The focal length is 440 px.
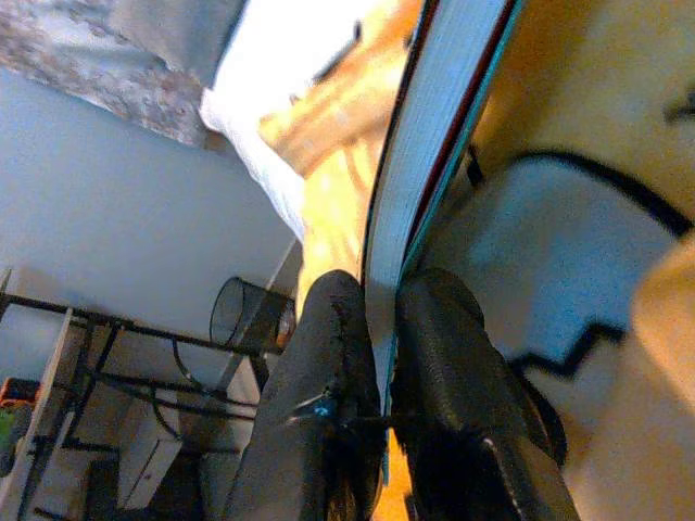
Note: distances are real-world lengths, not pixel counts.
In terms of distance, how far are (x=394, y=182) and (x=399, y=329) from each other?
0.03m

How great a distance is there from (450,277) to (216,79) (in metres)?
0.98

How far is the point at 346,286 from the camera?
8.3 centimetres

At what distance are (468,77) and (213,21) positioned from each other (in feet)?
3.22

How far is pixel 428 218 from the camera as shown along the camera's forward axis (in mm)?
81

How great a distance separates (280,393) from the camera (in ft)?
0.21

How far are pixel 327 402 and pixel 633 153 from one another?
11.2 centimetres

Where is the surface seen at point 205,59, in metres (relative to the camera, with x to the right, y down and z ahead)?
(-0.293, -0.407, 0.916)

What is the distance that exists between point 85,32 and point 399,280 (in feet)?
3.76

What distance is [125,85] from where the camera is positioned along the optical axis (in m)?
0.98

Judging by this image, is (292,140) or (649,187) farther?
(292,140)

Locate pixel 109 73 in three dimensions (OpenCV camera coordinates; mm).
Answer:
(-525, -401, 973)

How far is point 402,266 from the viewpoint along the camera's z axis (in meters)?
0.08

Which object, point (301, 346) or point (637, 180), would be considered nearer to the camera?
point (301, 346)

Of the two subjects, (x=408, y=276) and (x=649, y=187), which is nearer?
(x=408, y=276)

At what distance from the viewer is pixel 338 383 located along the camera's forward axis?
0.206 feet

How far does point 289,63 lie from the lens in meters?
0.58

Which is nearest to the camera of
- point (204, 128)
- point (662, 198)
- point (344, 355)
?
point (344, 355)

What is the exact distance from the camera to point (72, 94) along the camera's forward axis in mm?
980

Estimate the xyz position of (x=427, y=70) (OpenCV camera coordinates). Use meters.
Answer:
(0.013, -0.029, 0.068)

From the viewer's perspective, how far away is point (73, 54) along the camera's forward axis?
958 millimetres

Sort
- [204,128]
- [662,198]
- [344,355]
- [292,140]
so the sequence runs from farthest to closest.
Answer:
[204,128] > [292,140] > [662,198] > [344,355]
